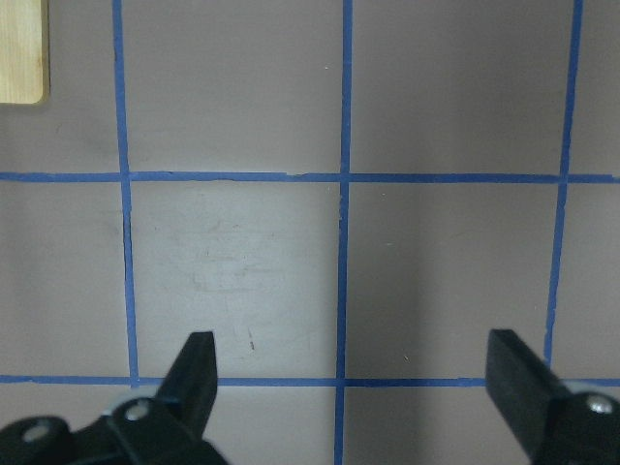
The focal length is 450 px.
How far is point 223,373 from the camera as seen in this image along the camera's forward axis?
50.8cm

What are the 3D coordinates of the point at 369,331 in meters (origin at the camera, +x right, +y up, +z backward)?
(0.064, -0.110, -0.506)

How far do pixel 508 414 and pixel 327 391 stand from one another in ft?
1.337

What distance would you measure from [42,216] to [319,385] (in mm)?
360

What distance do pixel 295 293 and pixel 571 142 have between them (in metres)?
0.346

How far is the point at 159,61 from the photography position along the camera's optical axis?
47.9 centimetres

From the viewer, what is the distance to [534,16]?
482 mm

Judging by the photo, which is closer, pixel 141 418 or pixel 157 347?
pixel 141 418

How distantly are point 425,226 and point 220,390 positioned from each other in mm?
296

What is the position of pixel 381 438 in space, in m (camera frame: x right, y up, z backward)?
(0.079, -0.234, -0.514)

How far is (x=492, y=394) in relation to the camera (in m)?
0.136

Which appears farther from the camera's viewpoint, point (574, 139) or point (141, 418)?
point (574, 139)

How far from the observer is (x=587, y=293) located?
0.504 metres

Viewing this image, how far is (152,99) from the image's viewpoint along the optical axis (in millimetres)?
483

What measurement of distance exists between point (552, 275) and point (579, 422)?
45.7 cm

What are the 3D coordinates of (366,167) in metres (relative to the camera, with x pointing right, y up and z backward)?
(0.059, 0.073, -0.491)

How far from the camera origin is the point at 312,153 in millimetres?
489

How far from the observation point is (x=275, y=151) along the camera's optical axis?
19.25 inches

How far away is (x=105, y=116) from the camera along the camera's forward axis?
1.590 ft

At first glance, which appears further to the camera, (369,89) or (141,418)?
(369,89)

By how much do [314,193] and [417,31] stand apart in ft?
0.668
